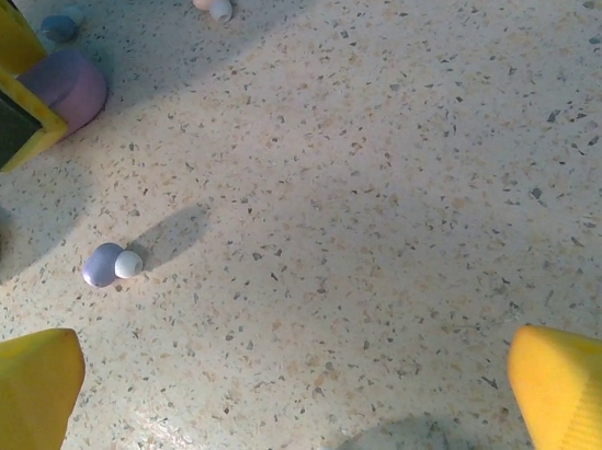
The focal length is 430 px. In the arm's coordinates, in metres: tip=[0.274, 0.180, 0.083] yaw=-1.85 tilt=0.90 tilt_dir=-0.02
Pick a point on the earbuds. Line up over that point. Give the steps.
Earbuds: pixel (104, 264)
Spot straight below the gripper: (356, 358)
Offset right in the image ≈ -0.108 m
Offset up in the image ≈ 0.042 m
Image right, in the arm's axes = (cos(yaw), sin(yaw)) = (cos(-1.85), sin(-1.85)) = (-0.276, -0.961)
Image up, in the arm's axes = (-sin(yaw), cos(yaw)) = (0.961, -0.276)
Move = offset right × image right + offset up × image up = -0.108 × (-0.276, -0.961) + 0.042 × (0.961, -0.276) = (0.070, 0.092) m
Target = tip + move = (0.274, 0.180) + (0.070, 0.092) = (0.344, 0.272) m
Distance to move = √(0.070² + 0.092²) = 0.116 m
Already lined up (within 0.02 m)? 0.116 ≥ 0.02, so no
